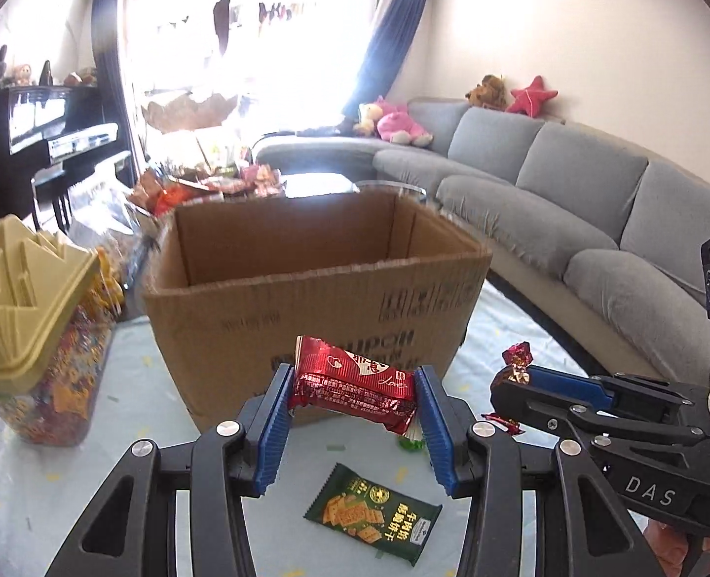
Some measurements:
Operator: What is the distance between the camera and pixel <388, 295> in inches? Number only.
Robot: 7.1
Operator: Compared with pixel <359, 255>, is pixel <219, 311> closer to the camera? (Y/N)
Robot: Y
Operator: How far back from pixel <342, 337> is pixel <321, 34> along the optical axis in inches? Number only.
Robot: 90.8
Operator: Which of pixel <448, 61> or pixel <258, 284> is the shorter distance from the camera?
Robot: pixel <258, 284>
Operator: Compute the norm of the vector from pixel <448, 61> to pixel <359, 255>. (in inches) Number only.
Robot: 107.2
